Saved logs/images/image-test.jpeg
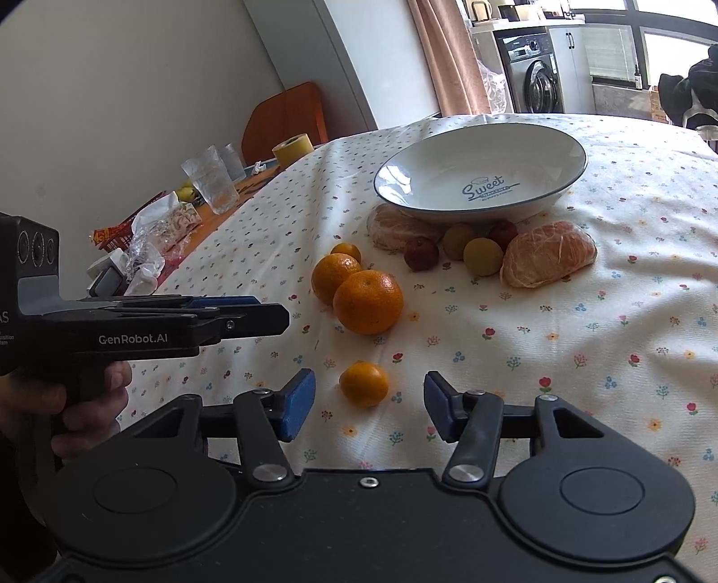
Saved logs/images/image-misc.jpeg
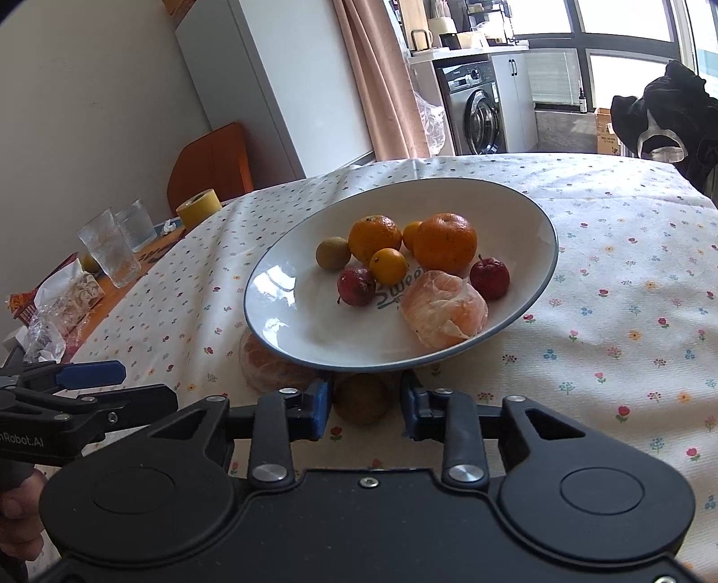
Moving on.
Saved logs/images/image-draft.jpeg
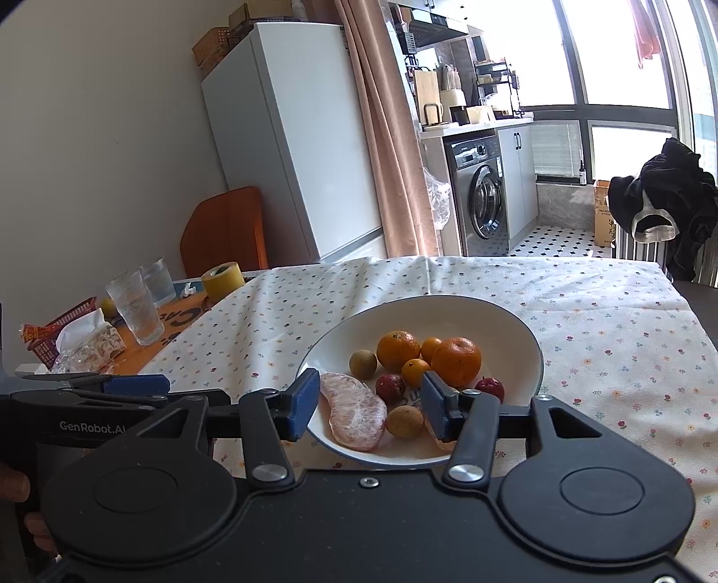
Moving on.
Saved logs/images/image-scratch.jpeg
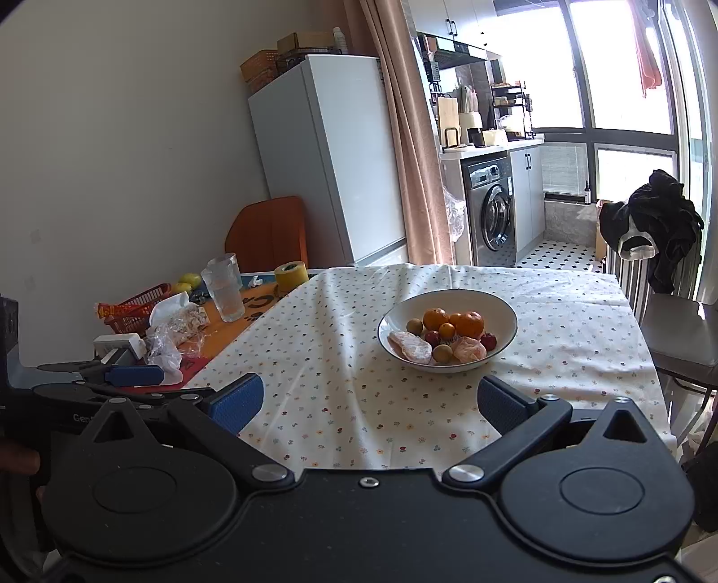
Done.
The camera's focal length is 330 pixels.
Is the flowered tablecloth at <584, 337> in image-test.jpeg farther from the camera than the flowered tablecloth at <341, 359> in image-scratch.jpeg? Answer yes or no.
No
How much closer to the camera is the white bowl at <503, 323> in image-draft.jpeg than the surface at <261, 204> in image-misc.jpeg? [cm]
22.2 centimetres
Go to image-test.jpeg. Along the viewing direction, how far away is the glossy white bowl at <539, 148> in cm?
29.3 centimetres
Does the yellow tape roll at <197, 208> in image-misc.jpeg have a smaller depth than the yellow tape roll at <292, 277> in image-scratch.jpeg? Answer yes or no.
Yes
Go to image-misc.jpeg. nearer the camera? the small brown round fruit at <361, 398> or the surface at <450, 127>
The small brown round fruit at <361, 398>
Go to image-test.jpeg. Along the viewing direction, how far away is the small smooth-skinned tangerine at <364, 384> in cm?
17.5 centimetres
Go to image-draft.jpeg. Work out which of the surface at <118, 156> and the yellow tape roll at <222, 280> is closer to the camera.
The yellow tape roll at <222, 280>
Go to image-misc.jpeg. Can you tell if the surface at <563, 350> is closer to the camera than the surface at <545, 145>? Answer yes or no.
Yes
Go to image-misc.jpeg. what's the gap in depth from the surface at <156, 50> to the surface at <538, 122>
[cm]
130.3 centimetres
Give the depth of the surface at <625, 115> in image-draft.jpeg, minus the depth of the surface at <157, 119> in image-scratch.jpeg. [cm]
53.4 centimetres
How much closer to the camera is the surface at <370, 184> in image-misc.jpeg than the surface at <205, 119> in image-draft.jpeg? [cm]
78.0 centimetres
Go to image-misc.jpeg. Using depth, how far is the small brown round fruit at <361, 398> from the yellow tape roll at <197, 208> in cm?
51.0 centimetres
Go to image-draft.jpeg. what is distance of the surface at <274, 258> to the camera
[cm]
126.9 centimetres
